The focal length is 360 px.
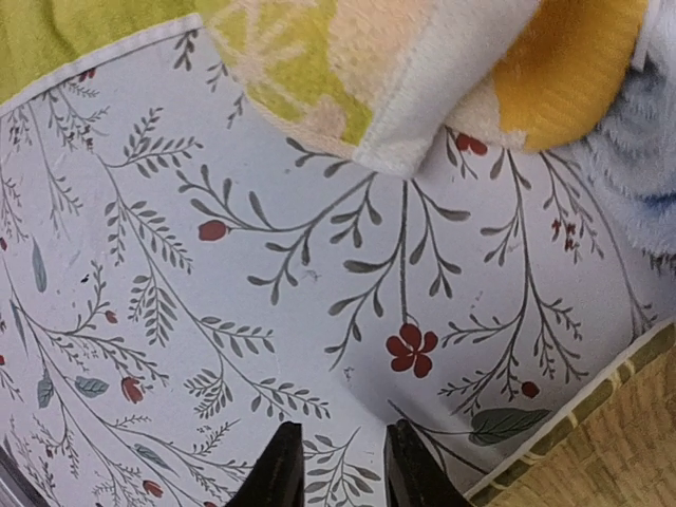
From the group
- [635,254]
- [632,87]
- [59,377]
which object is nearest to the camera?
[632,87]

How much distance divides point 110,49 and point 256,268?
113mm

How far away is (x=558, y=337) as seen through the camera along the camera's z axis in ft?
0.366

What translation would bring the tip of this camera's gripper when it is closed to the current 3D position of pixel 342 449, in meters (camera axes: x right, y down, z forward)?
(0.000, 0.022, 0.028)

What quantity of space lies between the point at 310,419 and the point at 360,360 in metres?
0.030

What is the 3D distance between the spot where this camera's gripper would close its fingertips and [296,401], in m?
0.033

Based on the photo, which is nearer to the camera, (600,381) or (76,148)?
(600,381)

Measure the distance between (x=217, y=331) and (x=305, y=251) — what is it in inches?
1.71

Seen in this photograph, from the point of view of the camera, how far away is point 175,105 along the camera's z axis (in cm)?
11.7

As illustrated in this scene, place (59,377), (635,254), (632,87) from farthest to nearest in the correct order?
(59,377)
(635,254)
(632,87)

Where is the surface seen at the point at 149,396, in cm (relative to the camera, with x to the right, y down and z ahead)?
(-7.9, 6.0, 12.7)

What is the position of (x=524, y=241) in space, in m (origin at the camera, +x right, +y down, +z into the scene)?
(0.062, -0.003, 0.110)

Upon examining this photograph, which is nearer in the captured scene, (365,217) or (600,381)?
(600,381)

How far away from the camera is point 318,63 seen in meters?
0.080

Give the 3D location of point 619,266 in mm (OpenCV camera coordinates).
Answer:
(105, 6, 107)

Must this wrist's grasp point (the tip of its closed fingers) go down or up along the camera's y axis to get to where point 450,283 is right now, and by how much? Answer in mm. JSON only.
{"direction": "up", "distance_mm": 42}

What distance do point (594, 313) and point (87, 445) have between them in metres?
0.237

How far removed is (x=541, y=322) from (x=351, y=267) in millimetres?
70

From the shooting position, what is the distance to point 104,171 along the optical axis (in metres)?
0.121

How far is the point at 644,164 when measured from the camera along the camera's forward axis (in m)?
0.069

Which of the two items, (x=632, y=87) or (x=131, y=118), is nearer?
(x=632, y=87)

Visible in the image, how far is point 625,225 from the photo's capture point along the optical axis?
0.268 feet

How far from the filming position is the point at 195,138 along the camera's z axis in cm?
11.7

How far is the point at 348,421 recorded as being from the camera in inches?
4.73

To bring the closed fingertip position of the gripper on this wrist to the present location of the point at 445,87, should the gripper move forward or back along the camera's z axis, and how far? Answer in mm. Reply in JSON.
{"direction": "back", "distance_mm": 20}

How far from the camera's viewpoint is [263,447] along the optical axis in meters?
0.077
